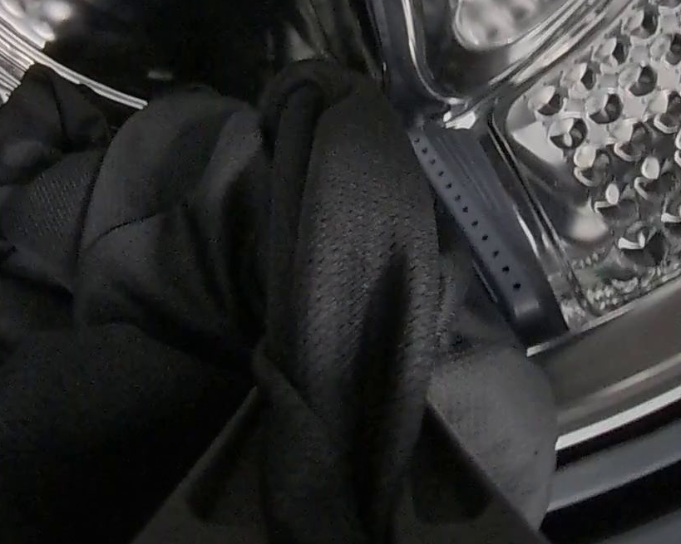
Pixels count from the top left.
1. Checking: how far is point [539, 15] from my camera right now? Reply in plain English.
The range from the camera to point [539, 15] is 24.7cm.
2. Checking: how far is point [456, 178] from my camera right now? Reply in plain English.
The range from the camera to point [456, 178] is 23.2cm.
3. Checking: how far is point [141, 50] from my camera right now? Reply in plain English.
The range from the camera to point [141, 50] is 23.8cm.
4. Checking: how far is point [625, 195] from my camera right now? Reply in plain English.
The range from the camera to point [625, 195] is 21.4cm.
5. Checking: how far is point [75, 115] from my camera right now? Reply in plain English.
The range from the camera to point [75, 115] is 21.9cm.
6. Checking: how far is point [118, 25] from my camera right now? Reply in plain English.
The range from the camera to point [118, 25] is 21.6cm.
